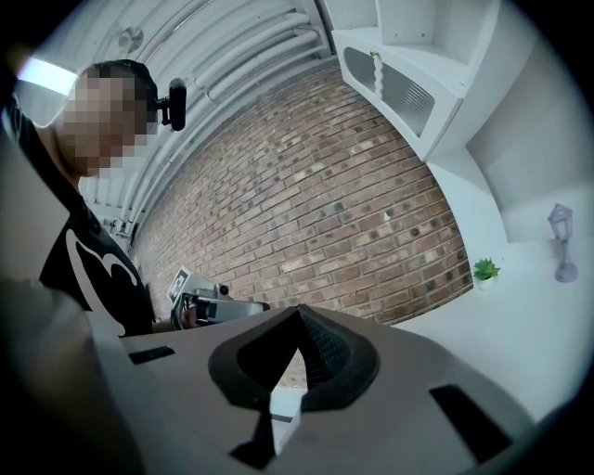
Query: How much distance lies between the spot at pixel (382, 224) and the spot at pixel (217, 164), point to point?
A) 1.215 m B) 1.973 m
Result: A
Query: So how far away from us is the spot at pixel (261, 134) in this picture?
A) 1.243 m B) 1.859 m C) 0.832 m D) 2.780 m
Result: C
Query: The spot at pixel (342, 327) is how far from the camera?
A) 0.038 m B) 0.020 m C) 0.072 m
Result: C
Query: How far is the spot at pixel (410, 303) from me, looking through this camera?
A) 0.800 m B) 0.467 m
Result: B
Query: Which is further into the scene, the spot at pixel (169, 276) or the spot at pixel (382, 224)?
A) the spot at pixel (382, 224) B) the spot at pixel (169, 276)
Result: B
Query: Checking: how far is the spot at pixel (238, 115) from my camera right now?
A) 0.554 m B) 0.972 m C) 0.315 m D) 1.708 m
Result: B
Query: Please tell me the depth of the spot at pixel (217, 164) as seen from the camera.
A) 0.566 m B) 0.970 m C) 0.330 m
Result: B
